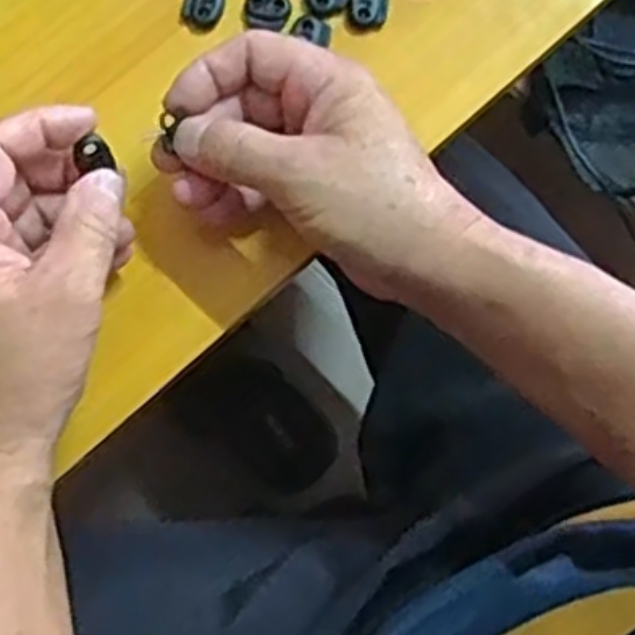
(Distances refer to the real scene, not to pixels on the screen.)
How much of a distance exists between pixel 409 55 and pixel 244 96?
9.4cm

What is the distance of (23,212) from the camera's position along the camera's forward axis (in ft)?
1.389

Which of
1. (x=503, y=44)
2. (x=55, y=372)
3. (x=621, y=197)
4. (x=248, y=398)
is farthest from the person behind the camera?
(x=248, y=398)

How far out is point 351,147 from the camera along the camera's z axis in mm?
387

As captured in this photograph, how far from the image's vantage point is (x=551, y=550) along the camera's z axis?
1.587 feet

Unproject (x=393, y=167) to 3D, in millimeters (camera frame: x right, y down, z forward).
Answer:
(29, -57, 389)

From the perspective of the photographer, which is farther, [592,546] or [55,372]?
[592,546]

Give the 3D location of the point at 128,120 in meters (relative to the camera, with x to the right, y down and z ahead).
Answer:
(-0.087, -0.091, 0.470)

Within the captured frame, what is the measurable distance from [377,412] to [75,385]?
0.794ft

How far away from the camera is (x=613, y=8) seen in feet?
2.515

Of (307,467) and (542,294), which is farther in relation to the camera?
(307,467)

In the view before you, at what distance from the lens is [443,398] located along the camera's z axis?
0.577 meters

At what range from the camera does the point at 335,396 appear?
3.192 feet

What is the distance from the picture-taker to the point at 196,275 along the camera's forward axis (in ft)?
1.514

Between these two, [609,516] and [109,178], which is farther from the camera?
[609,516]

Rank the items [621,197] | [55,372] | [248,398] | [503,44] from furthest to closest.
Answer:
[248,398], [621,197], [503,44], [55,372]

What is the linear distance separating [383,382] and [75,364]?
0.247 m

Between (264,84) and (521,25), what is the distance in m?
0.132

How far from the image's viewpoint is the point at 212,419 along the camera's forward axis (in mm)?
944

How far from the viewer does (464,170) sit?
0.614 metres

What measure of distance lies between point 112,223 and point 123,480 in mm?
606

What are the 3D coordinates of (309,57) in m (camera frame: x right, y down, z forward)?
(-0.003, -0.104, 0.405)

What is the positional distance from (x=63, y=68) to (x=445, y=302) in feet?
0.720
